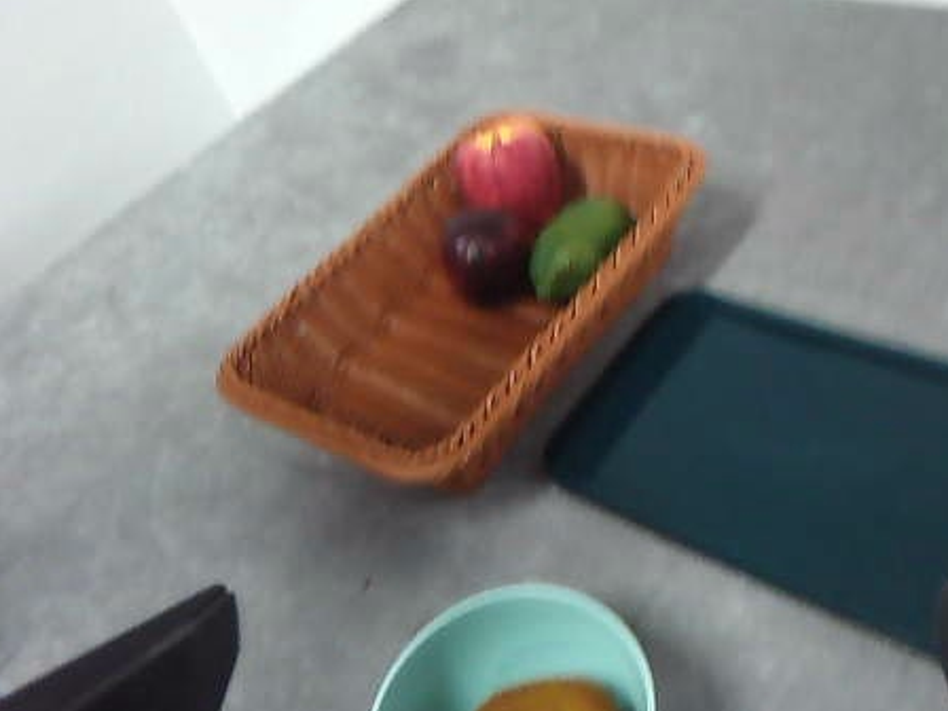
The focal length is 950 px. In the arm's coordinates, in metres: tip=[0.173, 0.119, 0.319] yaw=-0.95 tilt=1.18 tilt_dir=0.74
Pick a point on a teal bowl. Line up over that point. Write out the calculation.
Teal bowl: at (511, 635)
Where the gripper would land: below the picture
Error right in the picture: about -0.105 m
Error up in the picture: about 0.160 m
Picture right, in the arm's axes = (cos(yaw), sin(yaw)) = (cos(-0.95), sin(-0.95)) = (0.582, -0.813)
Picture up, in the arm's axes = (-sin(yaw), cos(yaw)) = (0.813, 0.582)
Move = error right * picture right + error up * picture up = -0.105 * (0.582, -0.813) + 0.160 * (0.813, 0.582) = (0.069, 0.178) m
New position = tip + move = (0.173, 0.119) + (0.069, 0.178) = (0.242, 0.297) m
Distance to move = sqrt(0.069^2 + 0.178^2) = 0.191 m
Lined up to begin with (within 0.02 m)? 0.191 >= 0.02, so no
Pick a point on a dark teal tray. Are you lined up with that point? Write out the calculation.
Dark teal tray: at (858, 472)
Where the gripper would land: below the picture
Error right in the picture: about 0.063 m
Error up in the picture: about 0.246 m
Picture right, in the arm's axes = (cos(yaw), sin(yaw)) = (cos(-0.95), sin(-0.95)) = (0.582, -0.813)
Picture up, in the arm's axes = (-sin(yaw), cos(yaw)) = (0.813, 0.582)
Move = error right * picture right + error up * picture up = 0.063 * (0.582, -0.813) + 0.246 * (0.813, 0.582) = (0.237, 0.092) m
New position = tip + move = (0.173, 0.119) + (0.237, 0.092) = (0.410, 0.211) m
Distance to move = sqrt(0.237^2 + 0.092^2) = 0.254 m
Lined up (within 0.02 m)? 0.254 >= 0.02, so no
